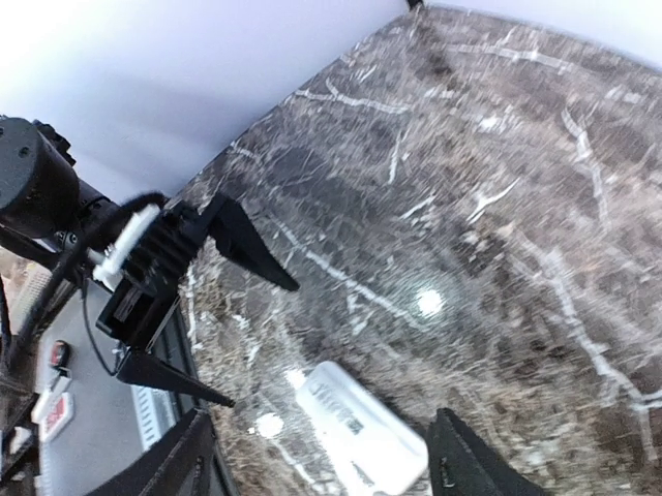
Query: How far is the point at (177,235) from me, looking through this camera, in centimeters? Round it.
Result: 14 centimeters
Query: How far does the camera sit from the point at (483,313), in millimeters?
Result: 272 millimeters
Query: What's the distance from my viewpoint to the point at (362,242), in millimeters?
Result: 375 millimeters
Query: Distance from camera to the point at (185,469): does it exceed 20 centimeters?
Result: no
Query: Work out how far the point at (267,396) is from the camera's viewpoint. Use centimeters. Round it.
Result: 33 centimeters
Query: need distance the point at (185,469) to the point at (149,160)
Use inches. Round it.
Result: 27 inches
